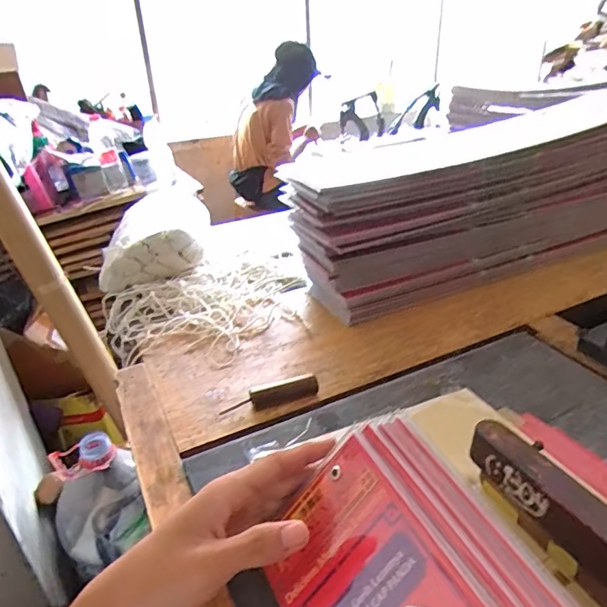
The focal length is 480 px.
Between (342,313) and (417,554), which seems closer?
(417,554)

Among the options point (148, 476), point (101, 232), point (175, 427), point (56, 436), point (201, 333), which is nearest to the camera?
point (148, 476)

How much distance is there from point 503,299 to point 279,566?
0.436 m

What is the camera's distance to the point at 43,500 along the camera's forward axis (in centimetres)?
107.6

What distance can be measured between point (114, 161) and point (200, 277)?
103.9 cm

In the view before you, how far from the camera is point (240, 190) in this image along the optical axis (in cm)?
242.0

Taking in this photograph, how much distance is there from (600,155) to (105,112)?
2555 millimetres

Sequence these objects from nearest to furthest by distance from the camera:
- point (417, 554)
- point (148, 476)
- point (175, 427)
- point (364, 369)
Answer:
point (417, 554) → point (148, 476) → point (175, 427) → point (364, 369)

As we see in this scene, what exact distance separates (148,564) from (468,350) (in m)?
0.382

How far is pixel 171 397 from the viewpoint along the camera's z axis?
0.483 metres

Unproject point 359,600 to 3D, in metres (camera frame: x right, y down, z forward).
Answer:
(0.030, 0.162, 0.264)

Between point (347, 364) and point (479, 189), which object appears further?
point (479, 189)

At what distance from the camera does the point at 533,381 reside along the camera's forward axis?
47.6 centimetres

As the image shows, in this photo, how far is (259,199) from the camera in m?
2.468

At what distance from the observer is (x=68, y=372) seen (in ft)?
4.707

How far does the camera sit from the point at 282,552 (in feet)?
0.869

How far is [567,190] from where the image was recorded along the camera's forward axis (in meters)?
0.684

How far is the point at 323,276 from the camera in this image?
57.5 centimetres

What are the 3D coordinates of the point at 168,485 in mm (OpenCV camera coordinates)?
(-109, 146, 390)

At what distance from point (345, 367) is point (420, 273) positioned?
168 mm

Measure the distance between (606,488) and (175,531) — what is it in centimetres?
32.3

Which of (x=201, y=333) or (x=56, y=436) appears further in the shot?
(x=56, y=436)

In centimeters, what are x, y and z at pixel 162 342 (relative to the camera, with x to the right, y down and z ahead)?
(-16.6, 4.6, 57.0)
